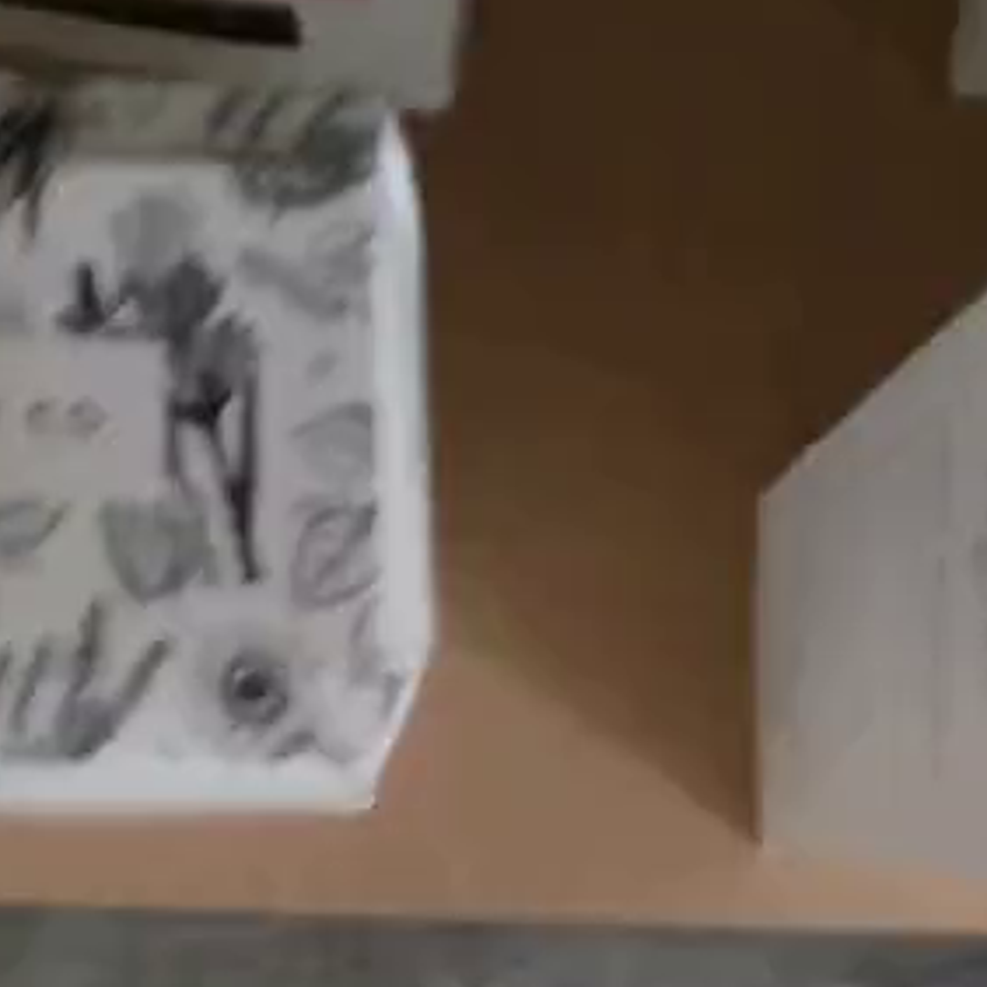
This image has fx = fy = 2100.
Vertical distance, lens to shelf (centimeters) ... 37.9
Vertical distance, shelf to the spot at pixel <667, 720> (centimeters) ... 0.0
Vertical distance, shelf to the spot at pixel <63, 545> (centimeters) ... 18.5
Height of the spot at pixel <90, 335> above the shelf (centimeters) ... 18.6
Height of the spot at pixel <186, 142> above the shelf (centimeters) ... 18.5
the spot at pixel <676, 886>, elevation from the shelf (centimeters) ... 0.0
